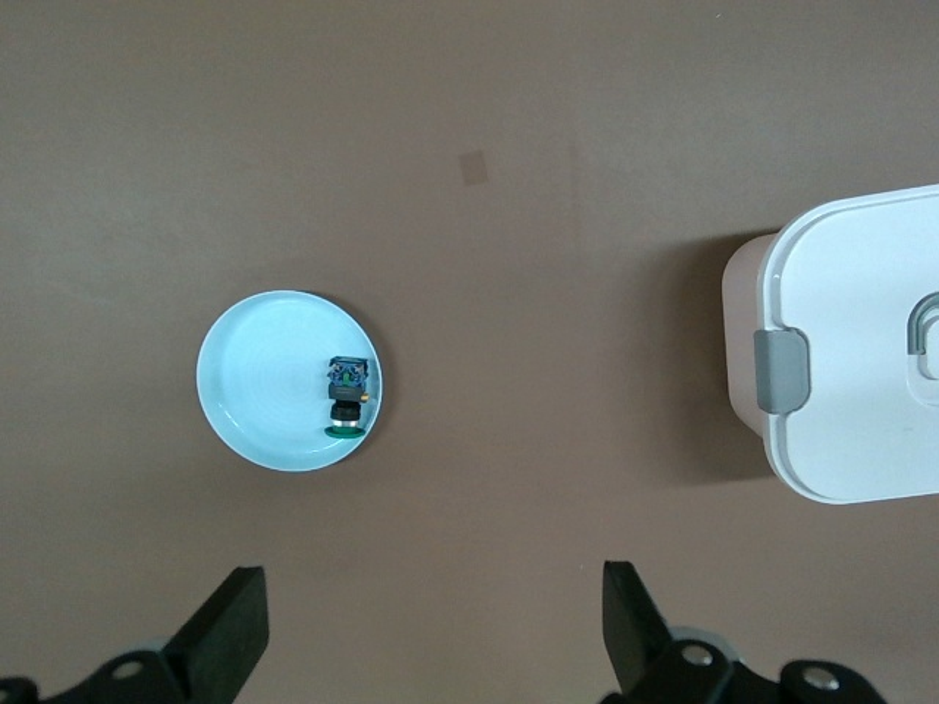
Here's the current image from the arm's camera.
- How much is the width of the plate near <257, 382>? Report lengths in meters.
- About 0.185m across.
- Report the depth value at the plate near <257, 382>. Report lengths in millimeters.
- 580mm or so.
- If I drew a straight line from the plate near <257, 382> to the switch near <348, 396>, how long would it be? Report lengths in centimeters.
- Best guess: 10.4cm.
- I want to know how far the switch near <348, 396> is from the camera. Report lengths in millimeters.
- Around 552mm.
